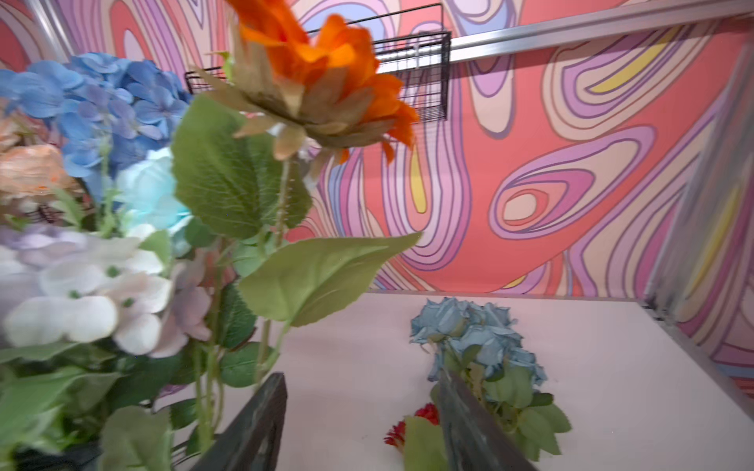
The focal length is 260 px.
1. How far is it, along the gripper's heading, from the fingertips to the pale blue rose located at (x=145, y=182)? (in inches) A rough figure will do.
3 in
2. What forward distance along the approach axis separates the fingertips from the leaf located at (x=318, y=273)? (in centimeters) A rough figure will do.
4 cm
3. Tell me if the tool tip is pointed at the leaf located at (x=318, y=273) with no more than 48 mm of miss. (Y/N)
Y
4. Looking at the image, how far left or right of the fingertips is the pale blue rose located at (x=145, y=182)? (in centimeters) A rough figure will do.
12 cm to the left
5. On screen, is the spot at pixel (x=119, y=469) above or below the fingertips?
Below
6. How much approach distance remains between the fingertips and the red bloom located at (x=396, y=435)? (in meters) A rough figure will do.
0.13 m
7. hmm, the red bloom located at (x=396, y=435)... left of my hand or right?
Right
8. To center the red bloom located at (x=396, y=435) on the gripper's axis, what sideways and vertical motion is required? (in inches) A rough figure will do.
2 in to the right / 11 in down
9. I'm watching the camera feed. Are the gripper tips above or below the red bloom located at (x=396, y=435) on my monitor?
Above
